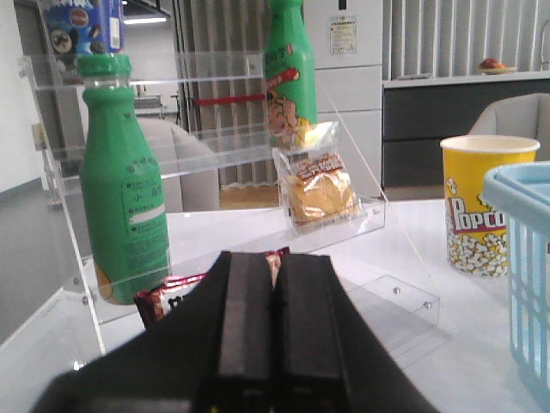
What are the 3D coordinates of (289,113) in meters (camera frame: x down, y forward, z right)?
(-0.091, 0.519, 0.017)

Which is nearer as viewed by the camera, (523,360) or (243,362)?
(243,362)

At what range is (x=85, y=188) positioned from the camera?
0.350m

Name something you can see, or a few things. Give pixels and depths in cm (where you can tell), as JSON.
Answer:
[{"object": "bread", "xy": [320, 194], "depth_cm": 48.3}, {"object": "maroon packet", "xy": [173, 297]}, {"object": "popcorn cup", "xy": [481, 207]}]

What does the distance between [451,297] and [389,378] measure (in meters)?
0.524

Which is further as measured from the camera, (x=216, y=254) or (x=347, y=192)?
(x=347, y=192)

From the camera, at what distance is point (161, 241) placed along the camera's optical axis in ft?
1.230

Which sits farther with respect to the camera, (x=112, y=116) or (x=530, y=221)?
(x=112, y=116)

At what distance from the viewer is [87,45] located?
1.373ft

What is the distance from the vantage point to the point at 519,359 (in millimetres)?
388

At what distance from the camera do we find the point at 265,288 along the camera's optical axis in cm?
10.0

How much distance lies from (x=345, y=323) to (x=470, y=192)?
0.533 meters

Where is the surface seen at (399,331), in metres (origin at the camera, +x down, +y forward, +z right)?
(0.162, 0.478, 0.139)

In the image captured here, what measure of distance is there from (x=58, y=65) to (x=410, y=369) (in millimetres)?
449

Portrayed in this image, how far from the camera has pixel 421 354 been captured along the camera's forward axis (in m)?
0.437

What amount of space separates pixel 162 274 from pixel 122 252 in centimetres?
3.8

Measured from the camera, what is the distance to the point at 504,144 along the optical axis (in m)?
0.598

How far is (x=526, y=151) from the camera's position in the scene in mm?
527
